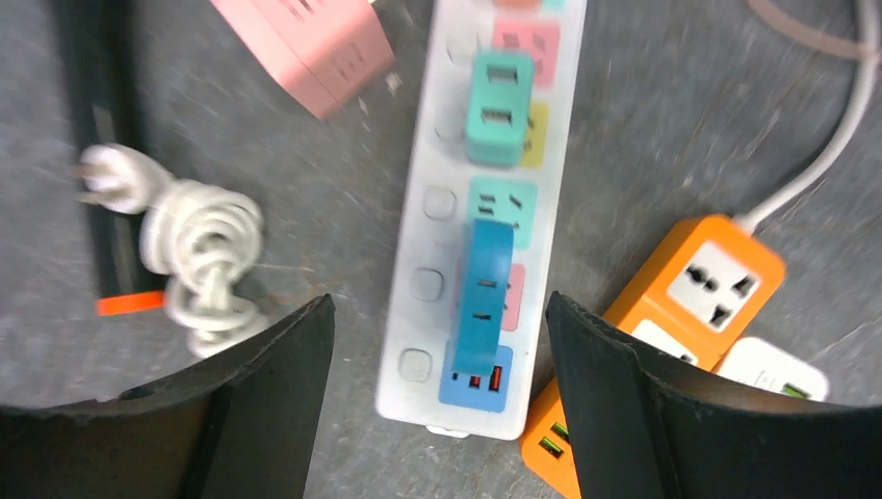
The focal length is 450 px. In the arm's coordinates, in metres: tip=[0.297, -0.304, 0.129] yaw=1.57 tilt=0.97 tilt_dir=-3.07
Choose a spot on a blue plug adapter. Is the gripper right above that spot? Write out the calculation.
Blue plug adapter: pixel (482, 283)
Going straight down, the gripper lands at: (451, 303)
Gap right in the image: about 0.012 m
Gap up in the image: about 0.008 m
Image right, in the arm's axes = (cos(yaw), sin(yaw)) = (cos(1.57), sin(1.57)) = (0.001, 1.000)
Image up, in the arm's axes = (-sin(yaw), cos(yaw)) = (-1.000, 0.001)
Move = gap right * image right + gap up * image up = 0.012 * (0.001, 1.000) + 0.008 * (-1.000, 0.001) = (-0.008, 0.012) m
Goal = tip + move = (0.297, -0.304) + (-0.008, 0.012) = (0.289, -0.292) m
Distance to move = sqrt((-0.008)^2 + 0.012^2) = 0.014 m
Lined up (within 0.02 m)? 0.014 < 0.02, so yes
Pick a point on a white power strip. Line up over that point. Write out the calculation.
White power strip: pixel (482, 410)
Going straight down, the gripper lands at: (451, 303)
Gap right in the image: about 0.010 m
Gap up in the image: about -0.055 m
Image right, in the arm's axes = (cos(yaw), sin(yaw)) = (cos(1.57), sin(1.57)) = (0.001, 1.000)
Image up, in the arm's axes = (-sin(yaw), cos(yaw)) = (-1.000, 0.001)
Move = gap right * image right + gap up * image up = 0.010 * (0.001, 1.000) + (-0.055) * (-1.000, 0.001) = (0.055, 0.010) m
Goal = tip + move = (0.297, -0.304) + (0.055, 0.010) = (0.352, -0.294) m
Distance to move = sqrt(0.055^2 + 0.010^2) = 0.056 m
Lined up already (within 0.02 m)? 0.056 >= 0.02, so no
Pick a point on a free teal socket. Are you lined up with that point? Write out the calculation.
Free teal socket: pixel (503, 72)
Going straight down, the gripper lands at: (451, 303)
Gap right in the image: about 0.023 m
Gap up in the image: about 0.097 m
Image right, in the arm's axes = (cos(yaw), sin(yaw)) = (cos(1.57), sin(1.57)) = (0.001, 1.000)
Image up, in the arm's axes = (-sin(yaw), cos(yaw)) = (-1.000, 0.001)
Move = gap right * image right + gap up * image up = 0.023 * (0.001, 1.000) + 0.097 * (-1.000, 0.001) = (-0.097, 0.023) m
Goal = tip + move = (0.297, -0.304) + (-0.097, 0.023) = (0.200, -0.281) m
Distance to move = sqrt((-0.097)^2 + 0.023^2) = 0.100 m
Lined up (within 0.02 m)? 0.100 >= 0.02, so no
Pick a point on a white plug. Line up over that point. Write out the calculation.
White plug: pixel (127, 179)
Going straight down, the gripper lands at: (451, 303)
Gap right in the image: about -0.168 m
Gap up in the image: about 0.063 m
Image right, in the arm's axes = (cos(yaw), sin(yaw)) = (cos(1.57), sin(1.57)) = (0.001, 1.000)
Image up, in the arm's axes = (-sin(yaw), cos(yaw)) = (-1.000, 0.001)
Move = gap right * image right + gap up * image up = -0.168 * (0.001, 1.000) + 0.063 * (-1.000, 0.001) = (-0.063, -0.168) m
Goal = tip + move = (0.297, -0.304) + (-0.063, -0.168) = (0.234, -0.472) m
Distance to move = sqrt((-0.063)^2 + (-0.168)^2) = 0.179 m
Lined up already (within 0.02 m)? 0.179 >= 0.02, so no
